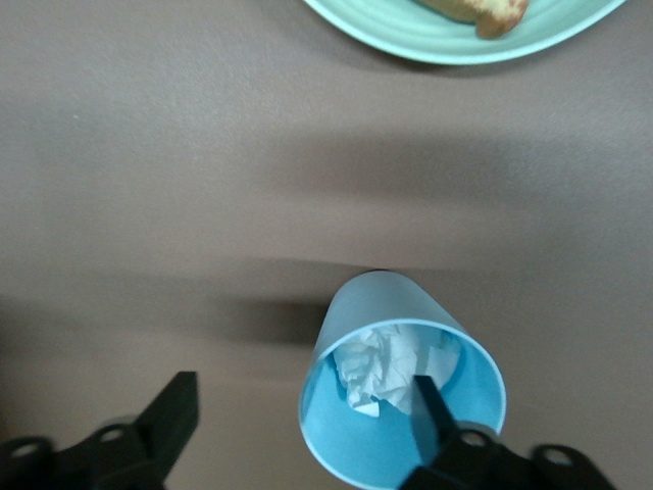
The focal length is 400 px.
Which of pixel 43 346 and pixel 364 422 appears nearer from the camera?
pixel 364 422

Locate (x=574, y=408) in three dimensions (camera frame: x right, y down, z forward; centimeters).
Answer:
(15.2, 9.9, 24.2)

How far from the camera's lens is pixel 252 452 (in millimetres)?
253

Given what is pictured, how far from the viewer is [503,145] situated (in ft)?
0.653

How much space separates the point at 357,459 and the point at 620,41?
225 millimetres

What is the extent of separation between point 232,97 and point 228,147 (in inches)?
0.95

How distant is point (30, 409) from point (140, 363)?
81mm

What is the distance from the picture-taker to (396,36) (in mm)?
173

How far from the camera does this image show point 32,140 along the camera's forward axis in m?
0.200

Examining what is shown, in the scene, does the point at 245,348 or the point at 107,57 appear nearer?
the point at 107,57

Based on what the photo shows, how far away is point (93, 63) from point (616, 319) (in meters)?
0.310

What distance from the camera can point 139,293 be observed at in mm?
223

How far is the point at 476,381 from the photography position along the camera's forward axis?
0.165m

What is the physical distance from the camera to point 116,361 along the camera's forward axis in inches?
9.27

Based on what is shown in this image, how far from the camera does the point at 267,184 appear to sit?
20.5 cm

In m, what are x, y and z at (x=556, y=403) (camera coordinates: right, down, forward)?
(0.140, 0.095, 0.241)

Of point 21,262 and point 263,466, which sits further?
point 263,466

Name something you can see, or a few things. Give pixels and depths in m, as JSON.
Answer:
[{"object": "crumpled white scrap", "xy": [393, 361], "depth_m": 0.186}]
